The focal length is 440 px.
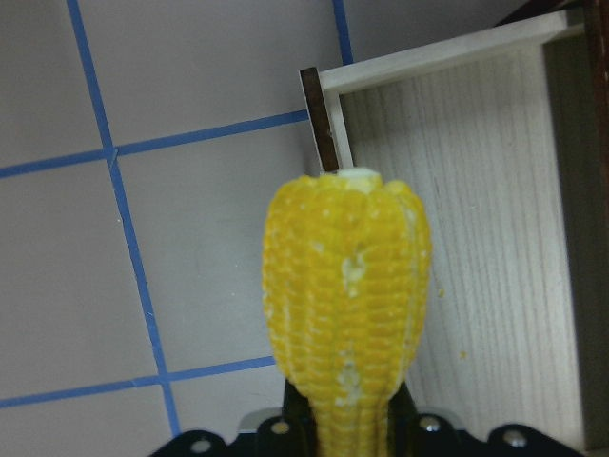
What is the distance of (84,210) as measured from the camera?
1.432 ft

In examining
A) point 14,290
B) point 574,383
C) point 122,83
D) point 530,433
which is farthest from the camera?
point 14,290

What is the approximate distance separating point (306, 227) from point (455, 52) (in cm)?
19.7

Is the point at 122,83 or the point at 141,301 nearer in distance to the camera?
the point at 122,83

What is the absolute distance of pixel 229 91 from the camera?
1.377ft

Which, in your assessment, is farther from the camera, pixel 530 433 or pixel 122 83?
pixel 122 83

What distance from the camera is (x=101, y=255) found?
444mm

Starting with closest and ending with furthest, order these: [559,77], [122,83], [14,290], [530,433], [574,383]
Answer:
[530,433], [559,77], [574,383], [122,83], [14,290]

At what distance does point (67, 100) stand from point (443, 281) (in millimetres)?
379

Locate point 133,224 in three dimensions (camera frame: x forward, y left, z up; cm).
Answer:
(43.9, 17.2, 0.6)

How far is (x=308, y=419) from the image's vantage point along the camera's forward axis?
0.130 m

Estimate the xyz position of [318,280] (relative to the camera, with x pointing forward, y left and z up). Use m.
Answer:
(0.121, -0.003, -0.014)

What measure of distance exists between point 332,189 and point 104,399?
0.451 meters

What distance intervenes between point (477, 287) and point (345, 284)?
23.5 centimetres

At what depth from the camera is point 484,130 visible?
1.004 ft

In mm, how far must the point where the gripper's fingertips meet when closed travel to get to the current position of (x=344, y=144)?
157

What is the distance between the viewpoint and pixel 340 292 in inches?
4.76

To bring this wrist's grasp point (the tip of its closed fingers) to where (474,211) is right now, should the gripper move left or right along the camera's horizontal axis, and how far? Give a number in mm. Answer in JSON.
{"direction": "right", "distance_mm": 107}

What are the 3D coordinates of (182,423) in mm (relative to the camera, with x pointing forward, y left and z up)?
(473, 134, -207)

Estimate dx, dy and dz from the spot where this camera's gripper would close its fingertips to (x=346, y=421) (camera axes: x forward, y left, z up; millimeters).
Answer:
(-31, 1, 1)

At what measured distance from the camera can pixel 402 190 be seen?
130mm

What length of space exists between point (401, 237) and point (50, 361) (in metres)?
0.471

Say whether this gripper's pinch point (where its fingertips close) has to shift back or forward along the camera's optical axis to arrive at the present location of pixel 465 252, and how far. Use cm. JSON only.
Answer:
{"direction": "forward", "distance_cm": 16.0}

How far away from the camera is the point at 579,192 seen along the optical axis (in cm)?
31.0

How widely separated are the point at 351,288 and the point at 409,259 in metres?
0.018

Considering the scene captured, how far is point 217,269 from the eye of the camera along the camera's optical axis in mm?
446

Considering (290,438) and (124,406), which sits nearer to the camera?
(290,438)
